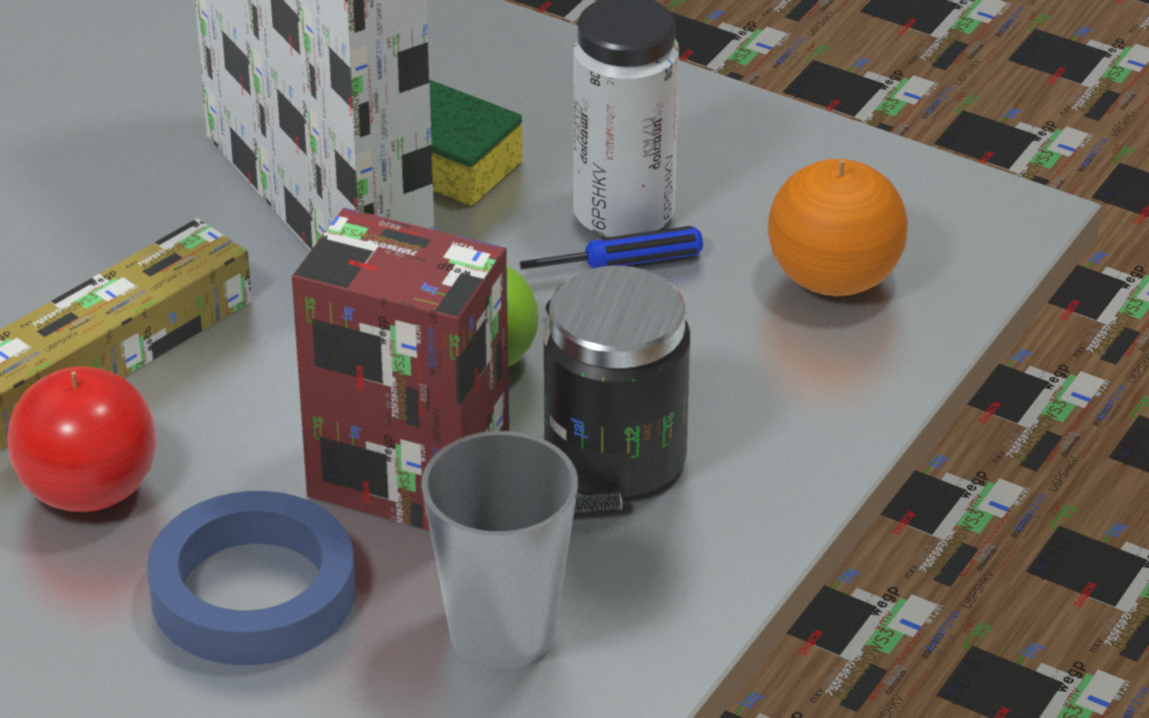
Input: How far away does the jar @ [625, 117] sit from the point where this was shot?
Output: 1.90 m
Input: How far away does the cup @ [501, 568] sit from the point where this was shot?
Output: 1.63 m
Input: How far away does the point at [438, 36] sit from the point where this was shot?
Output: 2.13 m
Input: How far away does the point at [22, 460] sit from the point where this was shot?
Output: 1.74 m
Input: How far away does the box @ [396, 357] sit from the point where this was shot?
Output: 1.70 m
